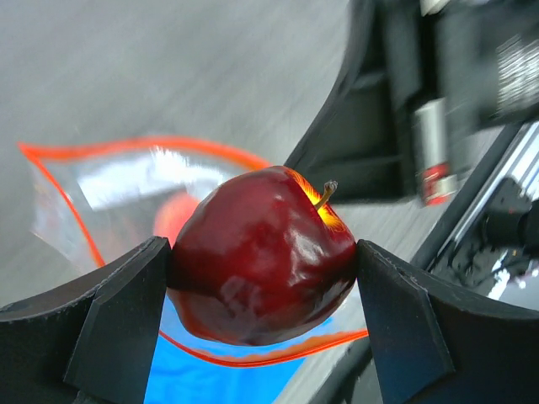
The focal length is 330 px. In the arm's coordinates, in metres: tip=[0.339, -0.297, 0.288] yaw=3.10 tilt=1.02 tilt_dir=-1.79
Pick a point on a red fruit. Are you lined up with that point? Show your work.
Red fruit: at (263, 267)
Where the gripper would land, going straight down: (262, 244)
Error right in the picture ~ -0.009 m
Error up in the picture ~ -0.008 m
Picture right, in the arm's axes = (cos(yaw), sin(yaw)) = (cos(3.10), sin(3.10)) = (-0.999, 0.042)
Picture up, in the arm's axes = (-sin(yaw), cos(yaw)) = (-0.042, -0.999)
Move = error right * picture right + error up * picture up = -0.009 * (-0.999, 0.042) + (-0.008) * (-0.042, -0.999) = (0.009, 0.008) m
Target = tip + move = (0.339, -0.297) + (0.009, 0.008) = (0.348, -0.289) m
Distance to move = sqrt(0.009**2 + 0.008**2) = 0.012 m
Lined up (within 0.02 m)? 0.012 < 0.02, so yes
